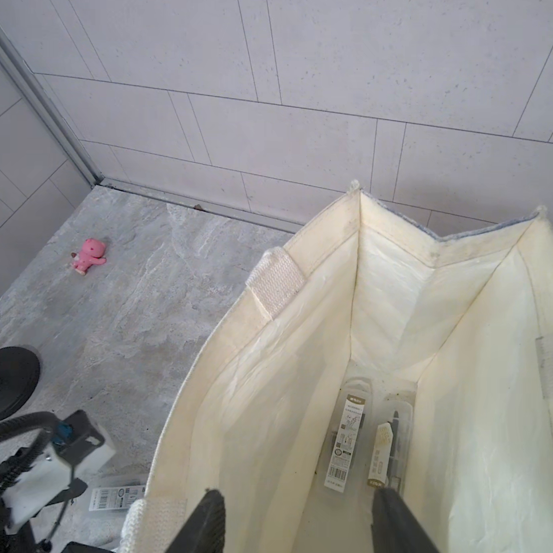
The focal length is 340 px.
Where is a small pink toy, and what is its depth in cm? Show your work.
Pixel: (92, 250)
Edge pixels: (71, 265), (105, 245)
Span in pixels = sqrt((105 - 71)^2 + (265 - 245)^2) = 39 px
True span: about 6.9 cm
Depth = focal length * true span / span in pixels = 340 * 6.9 / 39 = 60.2 cm
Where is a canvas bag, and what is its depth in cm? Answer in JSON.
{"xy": [463, 313], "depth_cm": 32.9}
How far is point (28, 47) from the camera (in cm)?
54.1
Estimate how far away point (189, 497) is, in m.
0.20
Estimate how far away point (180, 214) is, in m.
0.68
